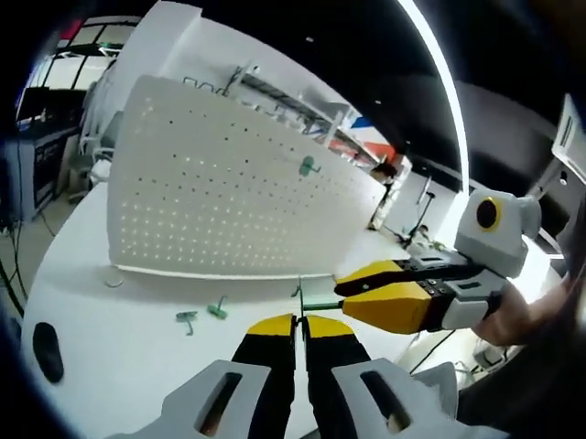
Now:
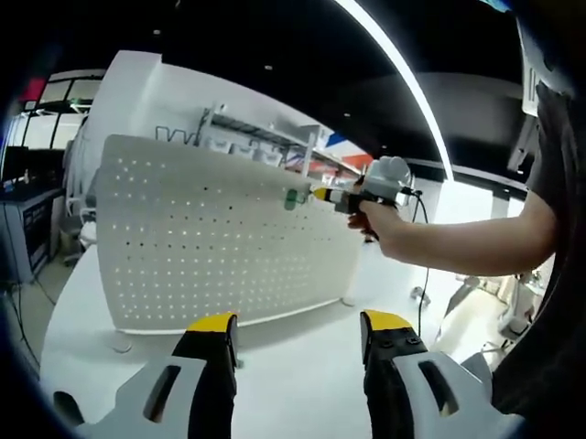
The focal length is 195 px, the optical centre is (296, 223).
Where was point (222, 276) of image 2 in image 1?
[224, 226]
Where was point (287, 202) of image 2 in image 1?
[303, 167]
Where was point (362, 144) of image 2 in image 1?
[387, 135]
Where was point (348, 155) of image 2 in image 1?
[370, 142]
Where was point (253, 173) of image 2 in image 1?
[275, 132]
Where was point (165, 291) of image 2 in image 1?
[166, 231]
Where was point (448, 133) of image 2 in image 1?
[473, 147]
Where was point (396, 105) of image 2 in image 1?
[429, 106]
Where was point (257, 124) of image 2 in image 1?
[287, 91]
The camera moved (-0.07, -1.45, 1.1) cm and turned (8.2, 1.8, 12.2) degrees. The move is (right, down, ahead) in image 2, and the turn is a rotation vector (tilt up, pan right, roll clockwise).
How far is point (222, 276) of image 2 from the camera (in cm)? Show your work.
Same point in image 1: (224, 226)
Lens distortion: too large to triangulate
Depth: about 35.3 cm
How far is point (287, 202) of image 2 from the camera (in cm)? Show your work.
Same point in image 1: (303, 167)
Lens distortion: small
Corrected for the turn = (303, 167) rotated by (-8.2, -1.8, -12.2) degrees = (288, 196)
Disparity in y = 196 - 202 = -6 px, too small to triangulate
Depth: about 40.5 cm
